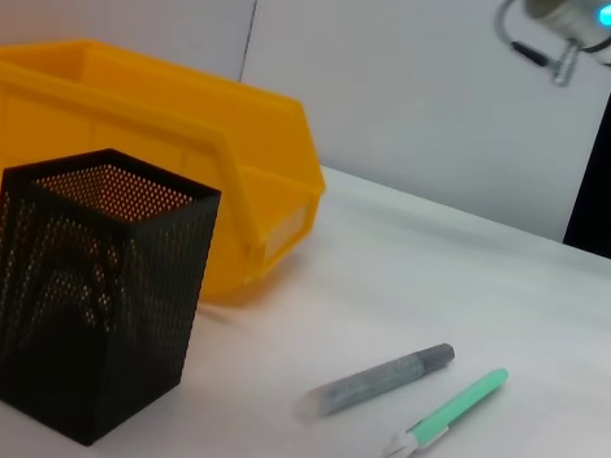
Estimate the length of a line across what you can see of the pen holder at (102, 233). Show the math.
Actual size: about 13.6 cm
Edge pixels: (58, 429), (119, 152)
Apparent size = sqrt((119 - 58)^2 + (429 - 152)^2) = 284 px
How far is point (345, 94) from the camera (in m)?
0.888
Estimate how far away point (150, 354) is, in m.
0.382
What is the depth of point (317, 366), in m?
0.473
